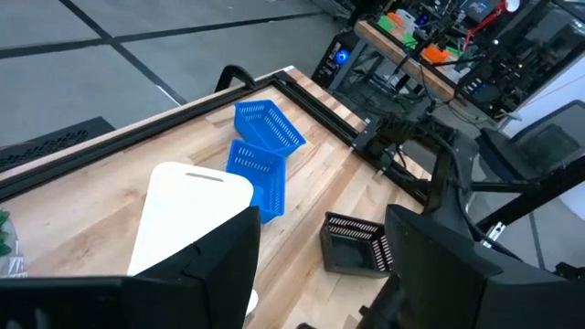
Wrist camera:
Of the point at (271, 47) and the point at (385, 54), the one in front from the camera's view is the point at (385, 54).
The direct distance between the point at (234, 57) and the point at (60, 175) works out to 2.30 m.
Of the point at (234, 57) and the point at (48, 27), the one sitting further away is the point at (234, 57).
